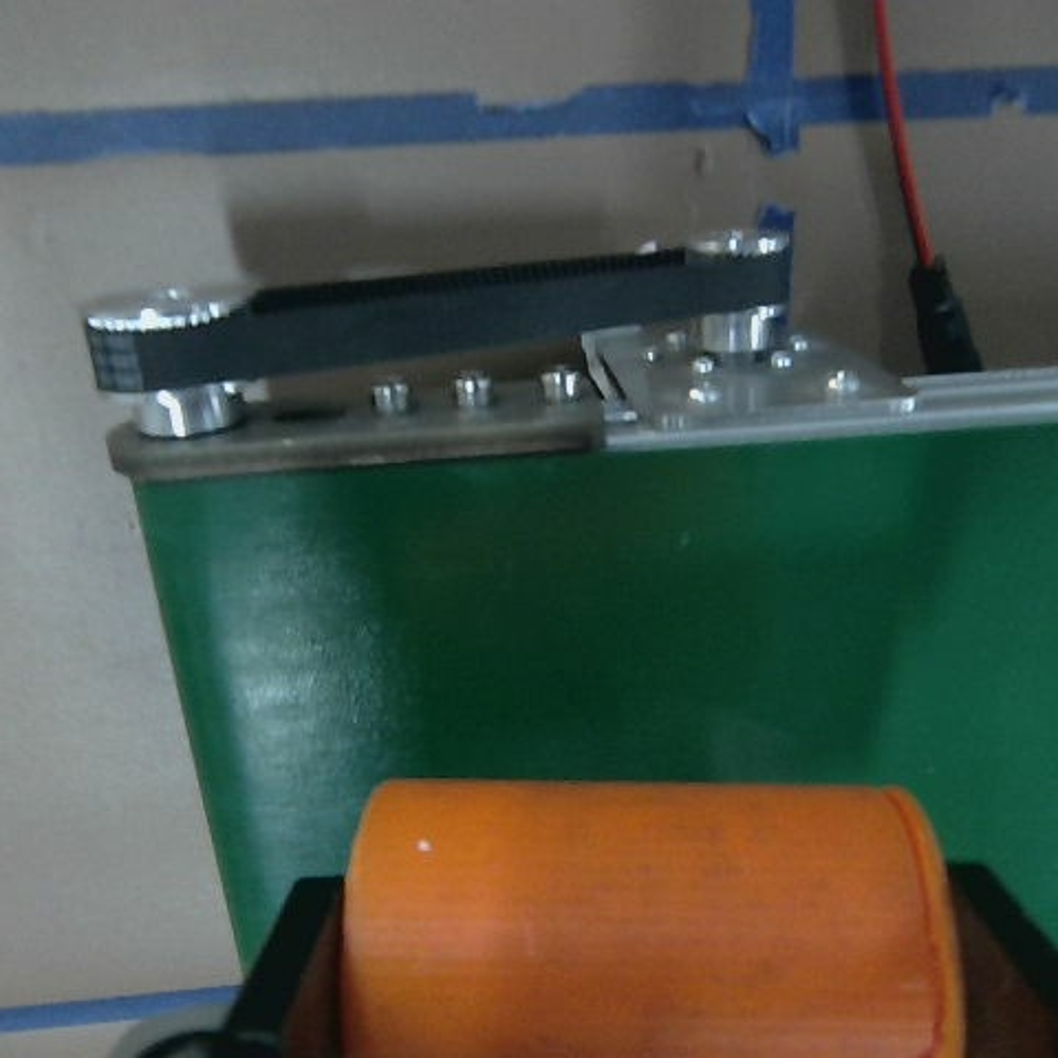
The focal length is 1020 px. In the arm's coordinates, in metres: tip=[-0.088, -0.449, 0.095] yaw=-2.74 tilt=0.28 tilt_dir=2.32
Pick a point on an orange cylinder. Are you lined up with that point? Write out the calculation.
Orange cylinder: pixel (530, 920)
Spot straight below the gripper: (601, 769)
Error right in the picture ≈ -0.017 m
Error up in the picture ≈ 0.016 m, ignoring height (the point only appears below the landing spot because of the viewpoint)
Picture right, in the arm's axes = (cos(yaw), sin(yaw)) = (cos(-2.74), sin(-2.74)) = (-0.920, -0.391)
Picture up, in the arm's axes = (-sin(yaw), cos(yaw)) = (0.391, -0.920)
Move = error right × picture right + error up × picture up = -0.017 × (-0.920, -0.391) + 0.016 × (0.391, -0.920) = (0.022, -0.008) m
Target = tip + move = (-0.088, -0.449) + (0.022, -0.008) = (-0.066, -0.457) m
Length of the move = √(0.022² + (-0.008)²) = 0.023 m
Lined up (within 0.02 m)? 0.023 ≥ 0.02, so no
